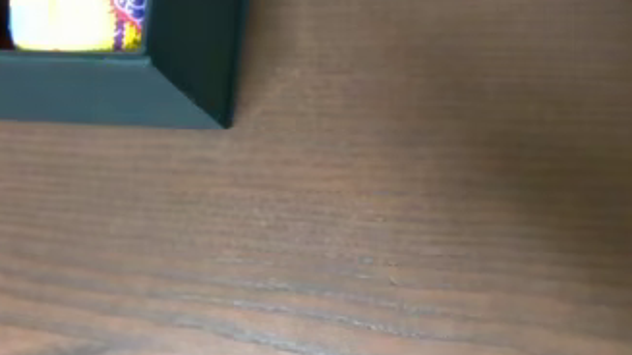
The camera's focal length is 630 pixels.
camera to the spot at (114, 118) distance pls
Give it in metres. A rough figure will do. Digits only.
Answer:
0.27
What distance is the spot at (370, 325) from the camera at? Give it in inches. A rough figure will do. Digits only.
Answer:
10
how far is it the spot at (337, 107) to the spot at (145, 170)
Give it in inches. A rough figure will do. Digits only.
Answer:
3
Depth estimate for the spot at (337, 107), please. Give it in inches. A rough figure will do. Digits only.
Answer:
11
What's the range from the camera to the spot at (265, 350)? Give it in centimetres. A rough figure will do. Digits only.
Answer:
25
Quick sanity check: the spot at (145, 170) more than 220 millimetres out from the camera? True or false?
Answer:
True
